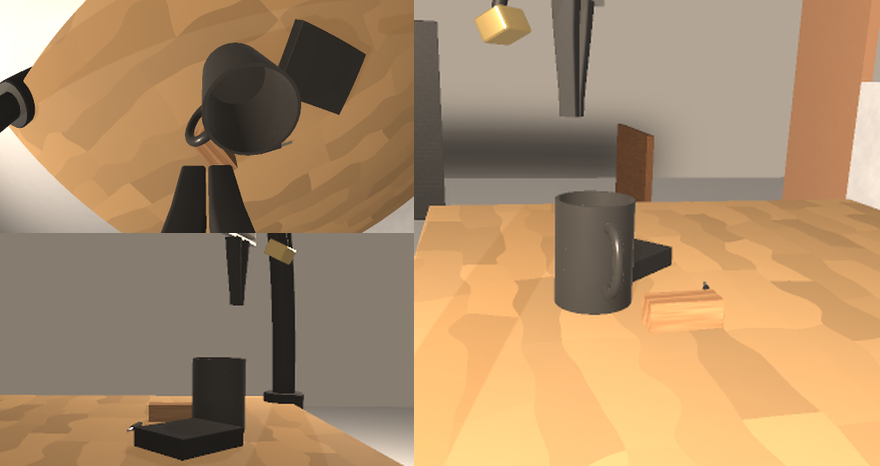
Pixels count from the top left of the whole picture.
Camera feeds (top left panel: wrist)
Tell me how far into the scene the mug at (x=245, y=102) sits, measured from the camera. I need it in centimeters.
27.8

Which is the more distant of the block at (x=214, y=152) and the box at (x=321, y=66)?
block

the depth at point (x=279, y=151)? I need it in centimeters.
32.0

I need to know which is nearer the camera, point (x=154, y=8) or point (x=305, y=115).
point (x=154, y=8)

